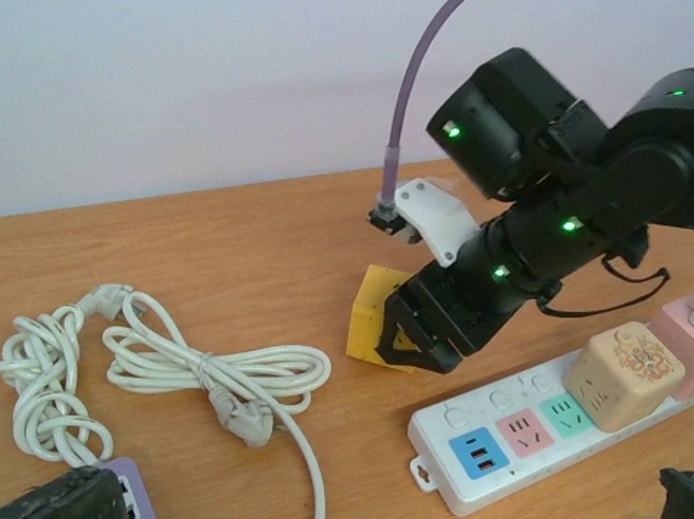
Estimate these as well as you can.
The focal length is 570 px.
**Question:** To tow the white power strip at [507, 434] farther from the beige plug adapter at [625, 371], which way should the robot drag it, left or right?
**Answer:** Left

**Question:** If a scanner moves across this frame right to left, which of the beige plug adapter at [625, 371] or the white power strip gets scanned earlier?
**Answer:** The beige plug adapter

